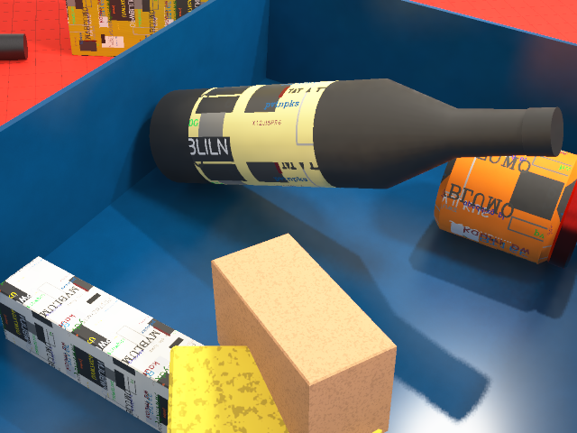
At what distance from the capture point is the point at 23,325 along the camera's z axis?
475mm

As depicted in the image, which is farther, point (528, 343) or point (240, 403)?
point (528, 343)

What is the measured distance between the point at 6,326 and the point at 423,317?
277mm

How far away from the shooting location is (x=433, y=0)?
989 mm

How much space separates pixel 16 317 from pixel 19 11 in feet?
1.736

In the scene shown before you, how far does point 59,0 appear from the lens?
3.011 feet

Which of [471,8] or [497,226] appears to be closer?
[497,226]

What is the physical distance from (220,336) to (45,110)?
0.654 feet

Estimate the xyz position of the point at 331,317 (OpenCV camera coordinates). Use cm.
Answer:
(2.0, 4.8, 36.6)

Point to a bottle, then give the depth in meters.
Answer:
[334,133], 0.511 meters

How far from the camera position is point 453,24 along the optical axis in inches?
26.26

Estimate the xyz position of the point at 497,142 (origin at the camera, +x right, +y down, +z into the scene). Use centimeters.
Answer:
(12.9, -4.5, 47.6)

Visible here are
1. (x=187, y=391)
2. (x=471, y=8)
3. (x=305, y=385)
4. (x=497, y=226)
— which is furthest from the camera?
(x=471, y=8)

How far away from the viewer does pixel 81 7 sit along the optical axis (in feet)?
2.557

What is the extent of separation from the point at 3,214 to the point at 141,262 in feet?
0.344

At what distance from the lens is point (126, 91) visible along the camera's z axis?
0.582m

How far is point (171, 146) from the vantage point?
0.592m

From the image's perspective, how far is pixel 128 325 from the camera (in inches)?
17.84
